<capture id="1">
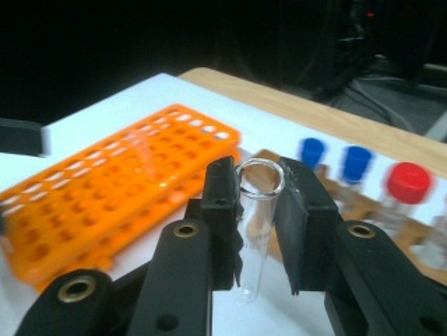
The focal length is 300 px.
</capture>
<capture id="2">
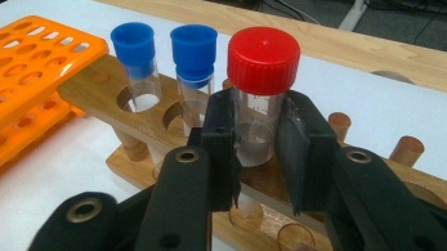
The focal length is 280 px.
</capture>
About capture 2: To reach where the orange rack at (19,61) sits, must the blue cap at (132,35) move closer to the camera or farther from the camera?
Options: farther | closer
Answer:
farther
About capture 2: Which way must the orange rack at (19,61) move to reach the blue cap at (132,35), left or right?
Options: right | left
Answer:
right
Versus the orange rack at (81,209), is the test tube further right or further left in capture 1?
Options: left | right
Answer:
right
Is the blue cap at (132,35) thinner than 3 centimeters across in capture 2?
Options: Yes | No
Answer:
Yes
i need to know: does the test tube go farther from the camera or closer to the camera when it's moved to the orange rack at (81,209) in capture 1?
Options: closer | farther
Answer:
farther
